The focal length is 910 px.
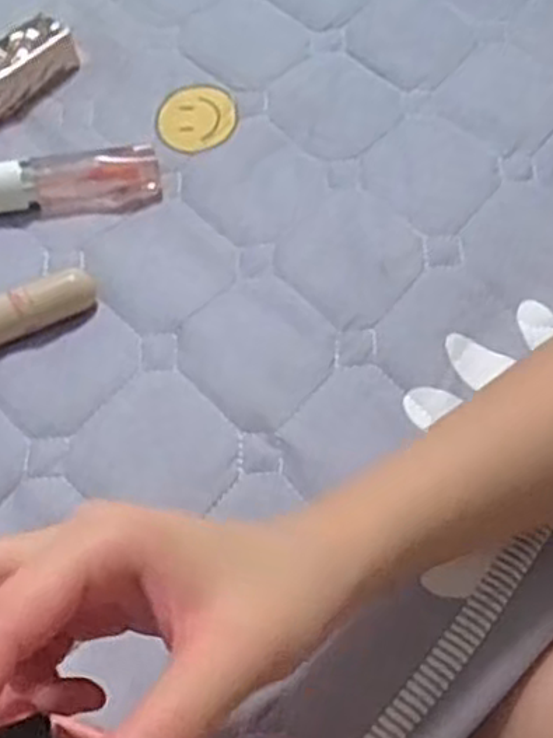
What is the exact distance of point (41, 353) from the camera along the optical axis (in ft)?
1.35

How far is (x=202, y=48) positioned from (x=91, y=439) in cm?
24.3

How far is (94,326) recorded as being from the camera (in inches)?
16.41

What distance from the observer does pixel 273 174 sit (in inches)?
18.36

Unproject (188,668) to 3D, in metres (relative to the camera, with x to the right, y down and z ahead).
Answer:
(-0.021, 0.071, 0.210)

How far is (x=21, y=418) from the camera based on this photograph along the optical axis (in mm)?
392

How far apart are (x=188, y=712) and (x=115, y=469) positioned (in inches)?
7.16

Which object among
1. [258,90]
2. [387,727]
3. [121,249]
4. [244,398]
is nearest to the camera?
[387,727]

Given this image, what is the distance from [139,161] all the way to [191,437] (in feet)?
0.49

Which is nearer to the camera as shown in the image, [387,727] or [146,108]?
[387,727]

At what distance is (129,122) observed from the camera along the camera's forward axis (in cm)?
49.0

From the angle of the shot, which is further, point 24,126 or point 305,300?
point 24,126

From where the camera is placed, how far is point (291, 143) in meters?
0.48

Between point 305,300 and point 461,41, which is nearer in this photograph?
point 305,300

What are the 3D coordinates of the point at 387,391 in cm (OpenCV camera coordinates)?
(4.8, 1.0, 39.0)

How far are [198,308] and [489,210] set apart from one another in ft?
0.49

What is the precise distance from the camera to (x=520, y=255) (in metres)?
0.43

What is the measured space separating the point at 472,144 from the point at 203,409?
7.84 inches

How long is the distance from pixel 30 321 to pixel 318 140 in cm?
17.4

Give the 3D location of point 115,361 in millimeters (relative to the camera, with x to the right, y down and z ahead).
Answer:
(-69, -2, 405)

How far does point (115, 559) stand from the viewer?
22.6 centimetres

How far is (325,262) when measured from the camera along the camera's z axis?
1.415 ft

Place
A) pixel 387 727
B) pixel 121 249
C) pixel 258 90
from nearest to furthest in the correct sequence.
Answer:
1. pixel 387 727
2. pixel 121 249
3. pixel 258 90
